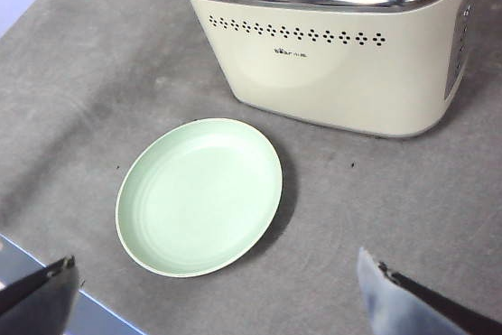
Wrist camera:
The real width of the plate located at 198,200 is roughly 19.6 cm.
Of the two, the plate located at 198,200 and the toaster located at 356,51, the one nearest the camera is the toaster.
